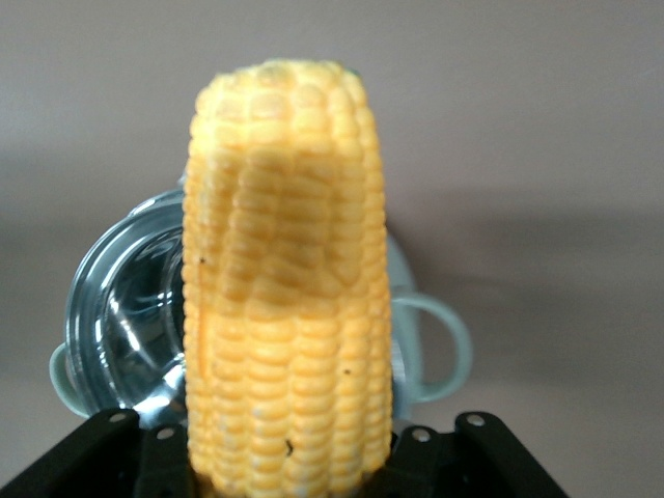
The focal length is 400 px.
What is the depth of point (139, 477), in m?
0.091
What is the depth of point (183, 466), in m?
0.095
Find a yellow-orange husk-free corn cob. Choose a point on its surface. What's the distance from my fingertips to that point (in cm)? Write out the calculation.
Where the fingertips would meet: at (308, 396), depth ≈ 16.4 cm
Yellow-orange husk-free corn cob: at (284, 272), depth ≈ 8.6 cm
Ahead = object depth - fingertip depth = 8.6 - 16.4 = -7.8 cm
Right of the fingertips ≈ 0.0 cm
Down from the fingertips ≈ -5.5 cm
Straight-line distance = √(ahead² + right² + down²) = √((-7.8)² + 0.0² + (-5.5)²) = 9.5 cm
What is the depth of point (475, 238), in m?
0.342
